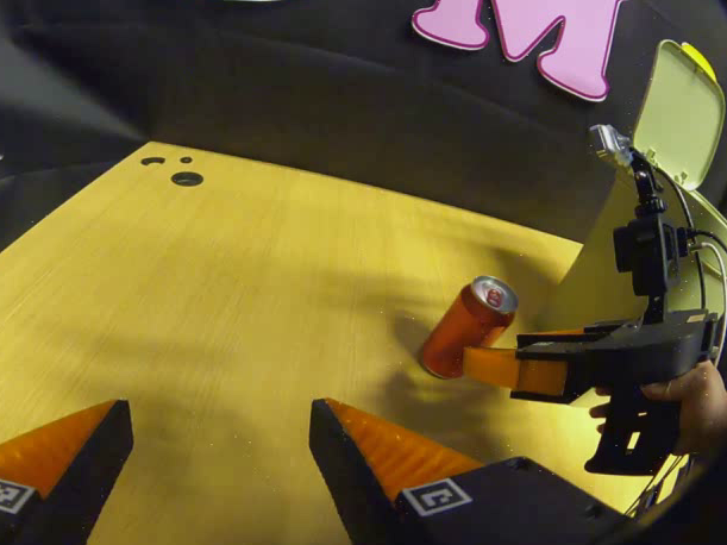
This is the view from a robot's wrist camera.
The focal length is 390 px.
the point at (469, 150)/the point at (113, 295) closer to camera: the point at (113, 295)
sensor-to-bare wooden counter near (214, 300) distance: 38 centimetres
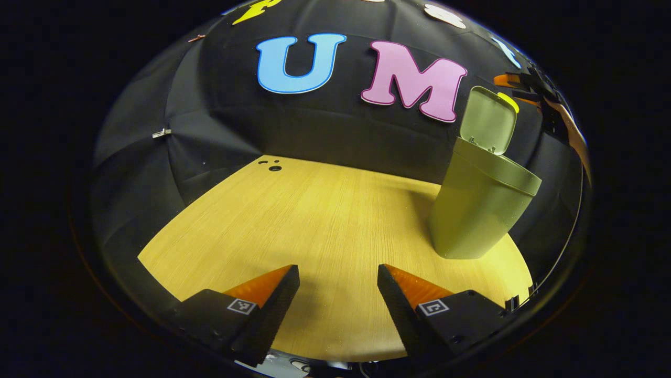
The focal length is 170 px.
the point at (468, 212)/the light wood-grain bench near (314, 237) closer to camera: the point at (468, 212)
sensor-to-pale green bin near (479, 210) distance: 23 centimetres
